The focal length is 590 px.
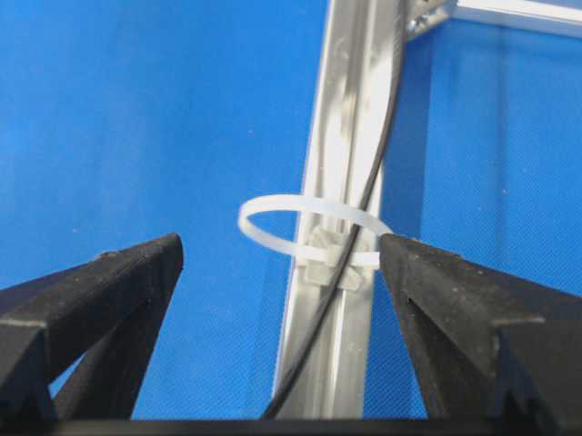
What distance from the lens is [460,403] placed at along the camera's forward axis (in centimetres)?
11.3

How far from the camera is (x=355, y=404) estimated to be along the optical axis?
7.67 inches

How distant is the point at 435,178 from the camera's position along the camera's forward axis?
0.259 metres

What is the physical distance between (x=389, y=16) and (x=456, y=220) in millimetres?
93

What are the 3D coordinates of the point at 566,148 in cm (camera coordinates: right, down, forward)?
(12.7, -3.6, 26.9)

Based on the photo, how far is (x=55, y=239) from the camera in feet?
0.783

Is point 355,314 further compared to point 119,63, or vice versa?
point 119,63

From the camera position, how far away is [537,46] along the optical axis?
0.288 meters

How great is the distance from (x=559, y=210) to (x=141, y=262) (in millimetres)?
200

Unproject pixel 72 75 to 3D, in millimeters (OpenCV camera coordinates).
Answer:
(-97, -68, 267)

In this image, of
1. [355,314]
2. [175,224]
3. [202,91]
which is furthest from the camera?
[202,91]

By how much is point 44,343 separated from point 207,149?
0.599 ft

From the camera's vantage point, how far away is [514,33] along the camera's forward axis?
0.289m

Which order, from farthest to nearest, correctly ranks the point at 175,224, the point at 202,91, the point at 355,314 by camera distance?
1. the point at 202,91
2. the point at 175,224
3. the point at 355,314

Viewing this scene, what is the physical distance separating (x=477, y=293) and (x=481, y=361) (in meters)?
0.011

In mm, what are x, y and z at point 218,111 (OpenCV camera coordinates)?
(-31, -52, 265)

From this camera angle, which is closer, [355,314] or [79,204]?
[355,314]

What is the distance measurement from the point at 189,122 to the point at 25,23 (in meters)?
0.095

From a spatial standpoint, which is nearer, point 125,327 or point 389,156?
point 125,327

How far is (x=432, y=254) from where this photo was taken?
12.5cm

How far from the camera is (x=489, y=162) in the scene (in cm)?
26.4

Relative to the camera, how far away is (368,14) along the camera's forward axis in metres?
0.257

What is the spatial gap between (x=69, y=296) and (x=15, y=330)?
14mm
